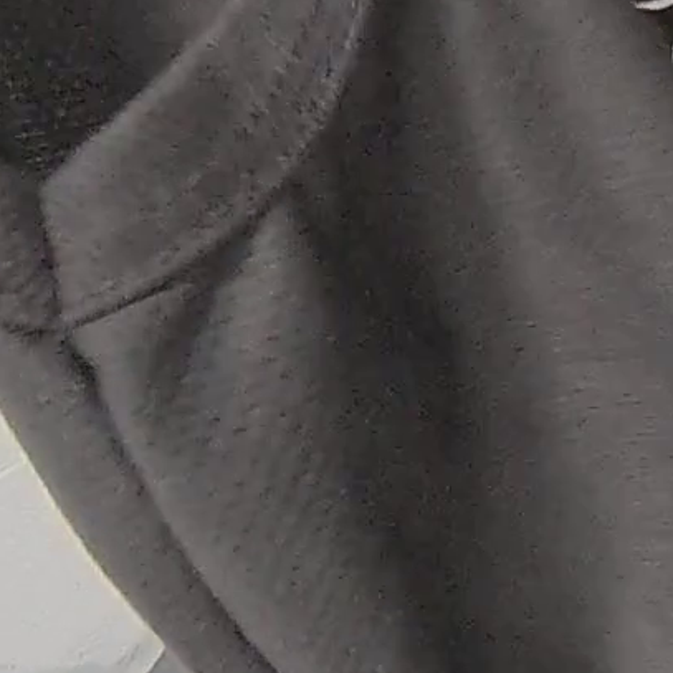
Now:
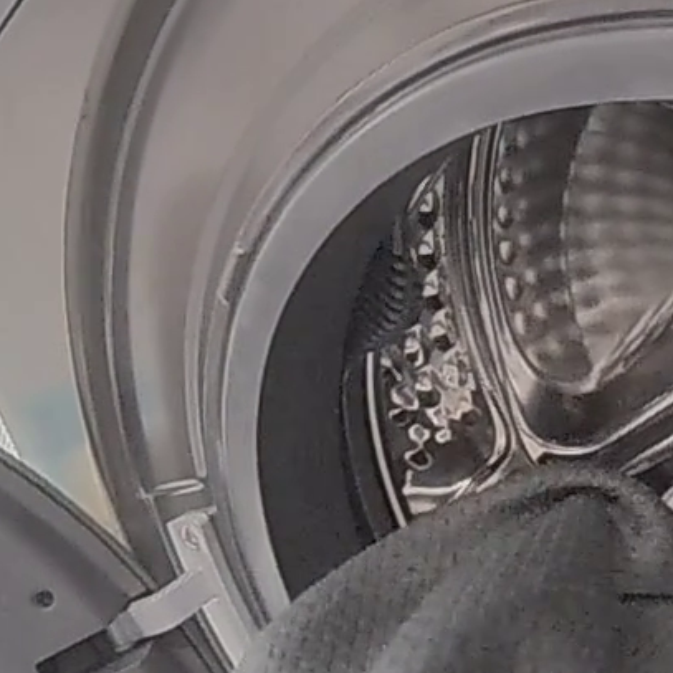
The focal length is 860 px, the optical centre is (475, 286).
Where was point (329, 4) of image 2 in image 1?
out of view
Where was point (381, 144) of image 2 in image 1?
out of view
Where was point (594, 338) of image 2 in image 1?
out of view
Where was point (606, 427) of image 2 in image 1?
out of view
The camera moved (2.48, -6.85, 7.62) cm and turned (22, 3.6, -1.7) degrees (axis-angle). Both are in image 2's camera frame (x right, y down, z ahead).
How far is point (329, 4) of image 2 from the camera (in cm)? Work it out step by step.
Match in image 1: out of view, so can't triangulate
Estimated depth ~ 20.2 cm
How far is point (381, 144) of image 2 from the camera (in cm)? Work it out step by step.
Match in image 1: out of view, so can't triangulate
Estimated depth ~ 20.0 cm
